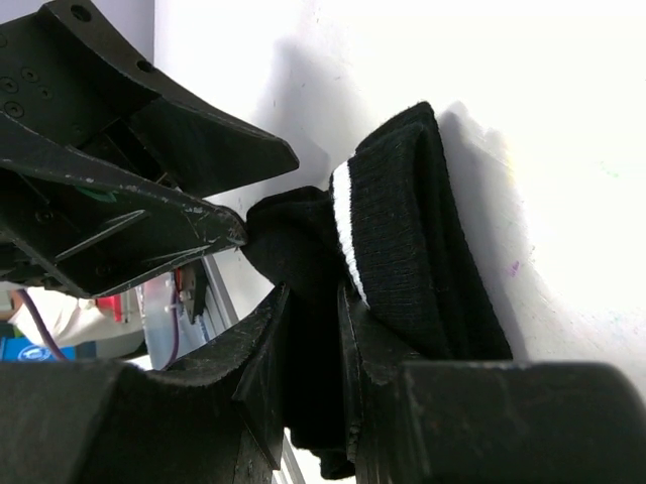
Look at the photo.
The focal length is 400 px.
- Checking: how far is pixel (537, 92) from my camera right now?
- 85 mm
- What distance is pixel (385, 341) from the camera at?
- 88 mm
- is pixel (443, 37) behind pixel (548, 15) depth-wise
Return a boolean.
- true
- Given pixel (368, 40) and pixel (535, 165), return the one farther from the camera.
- pixel (368, 40)
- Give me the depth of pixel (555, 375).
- 33 mm
